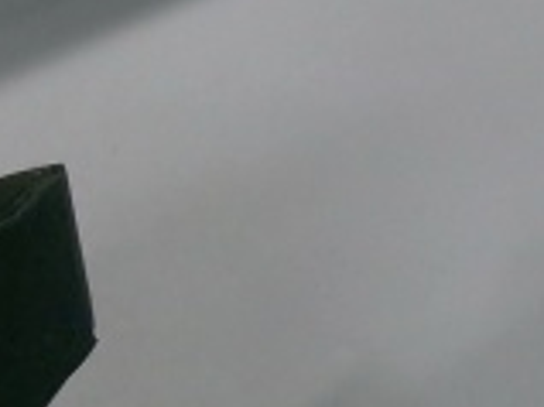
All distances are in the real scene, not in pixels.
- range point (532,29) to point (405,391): 4.5 inches
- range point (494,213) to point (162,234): 3.0 inches
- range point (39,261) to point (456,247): 4.0 inches
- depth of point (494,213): 6.5 inches
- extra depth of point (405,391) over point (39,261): 2.2 inches
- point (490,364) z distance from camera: 5.7 inches
